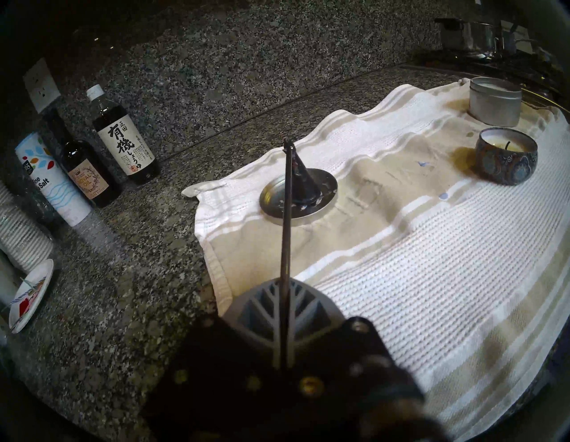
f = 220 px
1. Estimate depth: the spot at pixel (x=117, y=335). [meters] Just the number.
0.165
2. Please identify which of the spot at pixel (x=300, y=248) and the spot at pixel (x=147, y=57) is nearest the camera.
spot at pixel (x=300, y=248)
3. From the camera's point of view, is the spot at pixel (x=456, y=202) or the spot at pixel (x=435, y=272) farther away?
spot at pixel (x=456, y=202)
